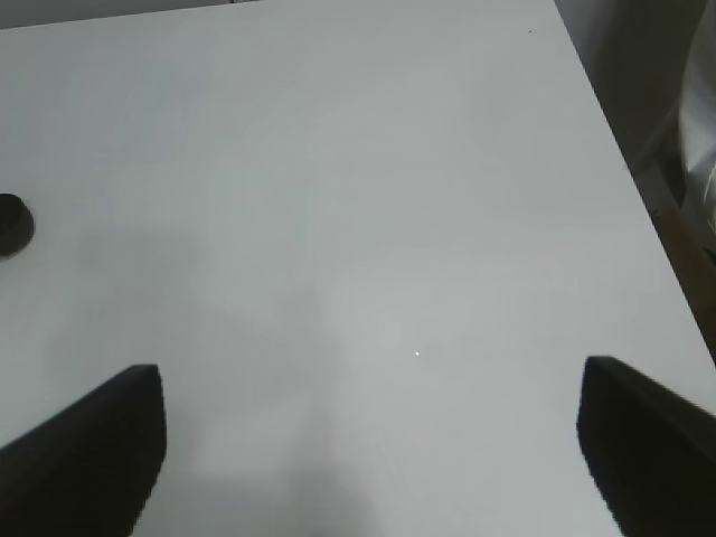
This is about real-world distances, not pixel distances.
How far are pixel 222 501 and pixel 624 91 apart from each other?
866 mm

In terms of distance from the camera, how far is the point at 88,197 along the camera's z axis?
19.63 inches

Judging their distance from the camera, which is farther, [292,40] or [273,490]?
[292,40]

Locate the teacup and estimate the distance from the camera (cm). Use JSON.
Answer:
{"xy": [11, 224], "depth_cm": 46.2}

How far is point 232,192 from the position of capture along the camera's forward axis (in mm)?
495

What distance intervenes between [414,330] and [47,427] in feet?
1.13

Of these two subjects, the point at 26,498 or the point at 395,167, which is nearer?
the point at 26,498

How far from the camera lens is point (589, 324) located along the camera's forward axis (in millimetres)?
417

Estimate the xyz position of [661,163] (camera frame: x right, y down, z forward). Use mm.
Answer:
(445, -125, 829)

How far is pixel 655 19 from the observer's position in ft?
2.61

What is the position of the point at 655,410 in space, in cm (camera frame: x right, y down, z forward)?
(4.9, 2.6, 9.3)

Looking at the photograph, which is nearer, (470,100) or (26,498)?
(26,498)

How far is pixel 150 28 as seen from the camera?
616mm

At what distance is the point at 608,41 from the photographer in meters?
0.84

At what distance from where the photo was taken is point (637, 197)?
0.48 m

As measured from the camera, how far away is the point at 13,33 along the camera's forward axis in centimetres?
62.1

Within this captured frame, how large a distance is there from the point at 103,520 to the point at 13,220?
1.462 ft

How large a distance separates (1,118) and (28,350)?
0.854 feet
